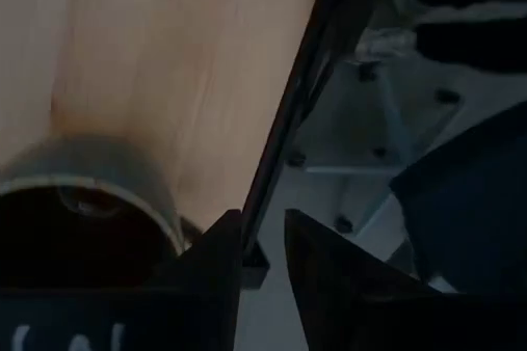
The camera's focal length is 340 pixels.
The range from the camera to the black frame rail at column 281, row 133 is 10.4 in.
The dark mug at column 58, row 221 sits 6.9 in from the gripper's fingertips.
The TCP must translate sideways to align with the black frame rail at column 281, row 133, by 1.0 in right.
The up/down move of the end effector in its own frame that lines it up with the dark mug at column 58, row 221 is 2.2 in down.
